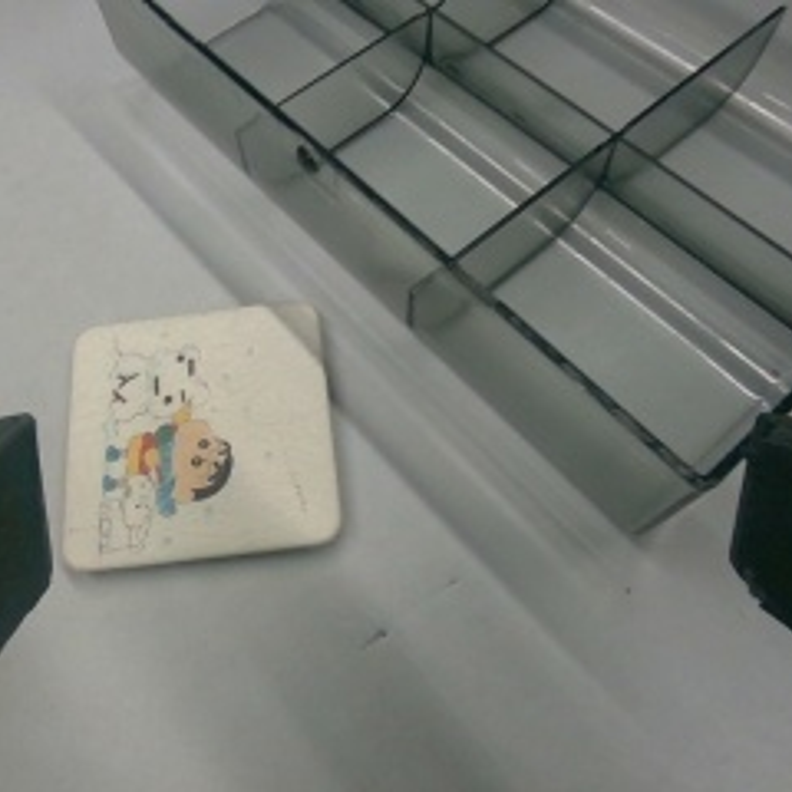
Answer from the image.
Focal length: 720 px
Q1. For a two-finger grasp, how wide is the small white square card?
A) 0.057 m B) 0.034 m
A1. A

